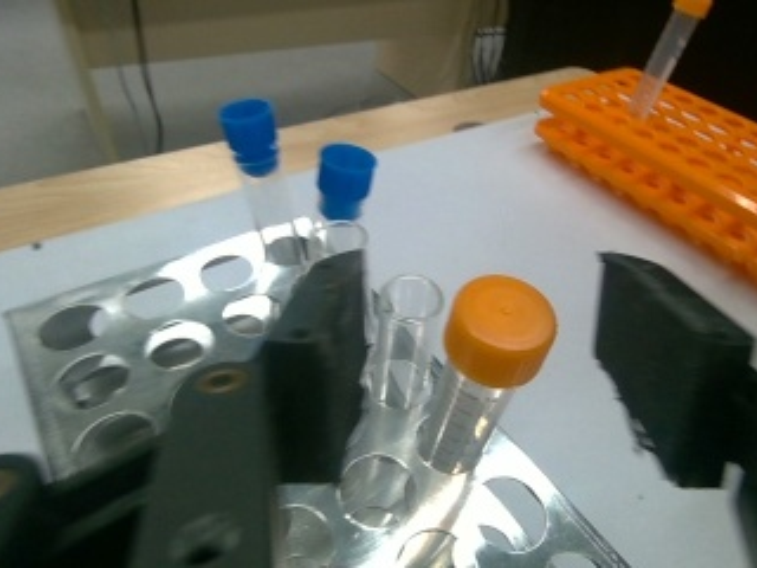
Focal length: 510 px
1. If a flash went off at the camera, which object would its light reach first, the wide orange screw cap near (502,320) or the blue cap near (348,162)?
the wide orange screw cap
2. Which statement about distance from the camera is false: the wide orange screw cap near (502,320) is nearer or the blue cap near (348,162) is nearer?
the blue cap is nearer
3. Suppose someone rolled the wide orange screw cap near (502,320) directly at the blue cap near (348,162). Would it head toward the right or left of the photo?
left
